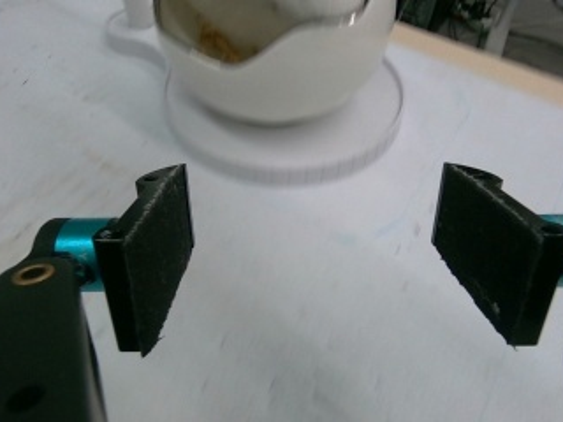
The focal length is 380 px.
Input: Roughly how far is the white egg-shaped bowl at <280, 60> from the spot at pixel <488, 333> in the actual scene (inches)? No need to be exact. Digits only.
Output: 6
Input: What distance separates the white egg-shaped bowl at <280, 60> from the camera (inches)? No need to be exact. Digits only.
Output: 7
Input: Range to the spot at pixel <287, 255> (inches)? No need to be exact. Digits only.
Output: 8
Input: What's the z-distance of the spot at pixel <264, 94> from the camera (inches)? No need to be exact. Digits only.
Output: 8
